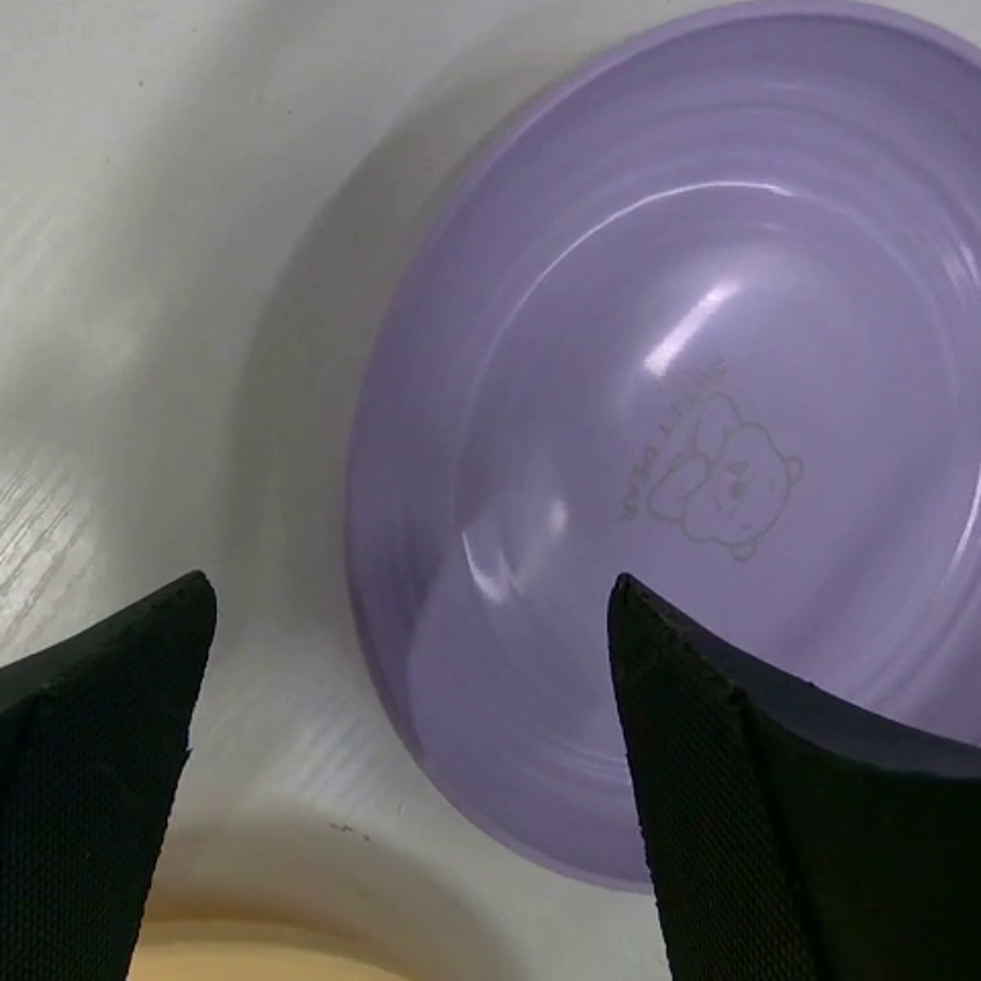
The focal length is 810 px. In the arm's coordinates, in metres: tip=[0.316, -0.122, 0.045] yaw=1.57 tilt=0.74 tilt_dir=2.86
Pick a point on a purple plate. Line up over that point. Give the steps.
Purple plate: at (734, 338)
Where the gripper would land: (383, 556)
Error right in the picture ≈ 0.088 m
Error up in the picture ≈ 0.047 m
Picture right, in the arm's axes = (cos(yaw), sin(yaw)) = (cos(1.57), sin(1.57)) = (0.001, 1.000)
Picture up, in the arm's axes = (-sin(yaw), cos(yaw)) = (-1.000, 0.001)
Move = error right × picture right + error up × picture up = 0.088 × (0.001, 1.000) + 0.047 × (-1.000, 0.001) = (-0.047, 0.088) m
Goal = tip + move = (0.316, -0.122) + (-0.047, 0.088) = (0.269, -0.034) m
Distance to move = √((-0.047)² + 0.088²) = 0.100 m
Lined up before the move (within 0.02 m)? 0.100 ≥ 0.02, so no
